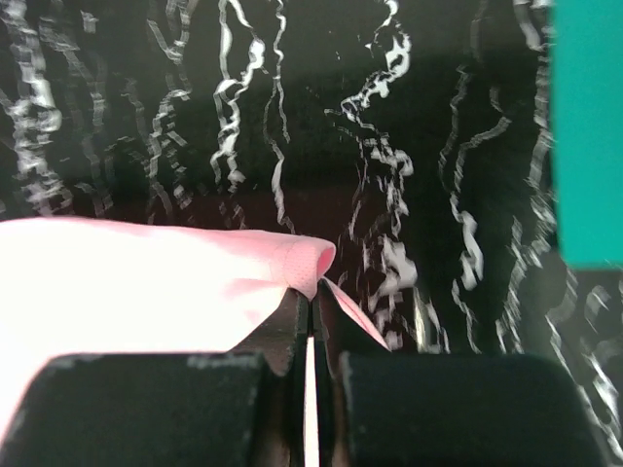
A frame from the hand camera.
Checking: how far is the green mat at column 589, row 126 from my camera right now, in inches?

9.1in

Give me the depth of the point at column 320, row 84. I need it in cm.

28.0cm

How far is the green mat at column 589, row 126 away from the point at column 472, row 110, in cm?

6.9cm

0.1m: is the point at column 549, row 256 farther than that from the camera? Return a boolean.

True

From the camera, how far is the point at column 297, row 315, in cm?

10.3cm

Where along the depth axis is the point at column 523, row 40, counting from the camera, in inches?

9.4in

